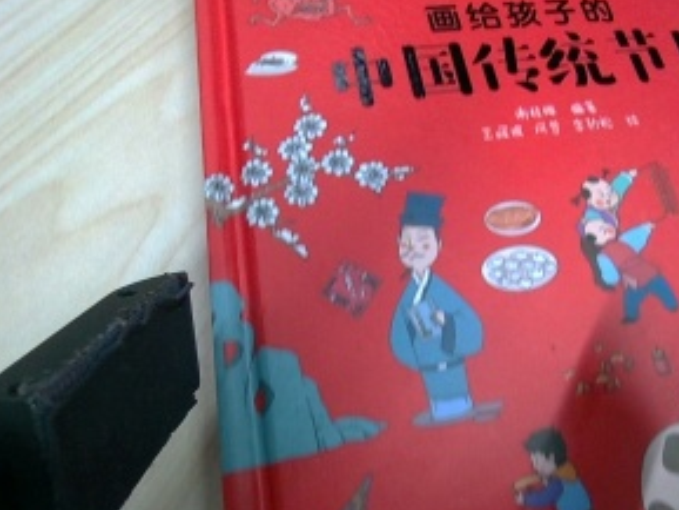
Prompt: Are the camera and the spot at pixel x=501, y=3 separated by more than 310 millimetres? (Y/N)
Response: N.

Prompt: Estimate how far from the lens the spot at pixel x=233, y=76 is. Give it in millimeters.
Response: 116

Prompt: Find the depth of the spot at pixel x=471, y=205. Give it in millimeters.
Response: 102

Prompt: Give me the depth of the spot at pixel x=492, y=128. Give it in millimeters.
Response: 109

